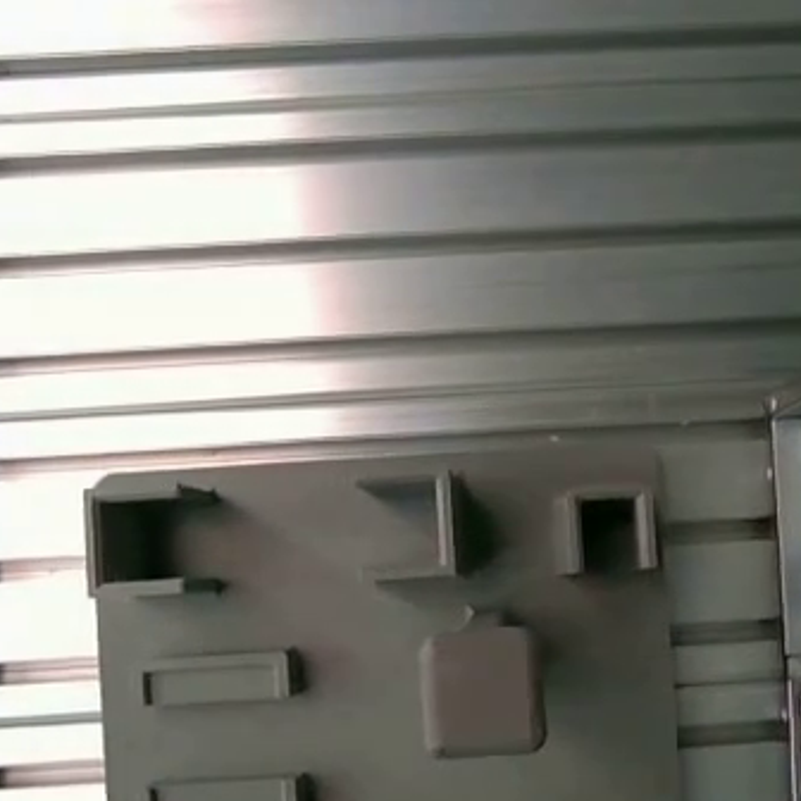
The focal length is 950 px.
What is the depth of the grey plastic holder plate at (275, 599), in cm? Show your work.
Actual size ≈ 21.7 cm
Edge pixels: (106, 748), (672, 708)
Size in pixels = √((672 - 106)² + (748 - 708)²) = 567 px
Distance from the camera = focal length · actual size / size in pixels = 950 · 21.7 / 567 = 36.4 cm
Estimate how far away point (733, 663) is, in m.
0.37
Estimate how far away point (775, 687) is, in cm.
37.2
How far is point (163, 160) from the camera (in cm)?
37.4
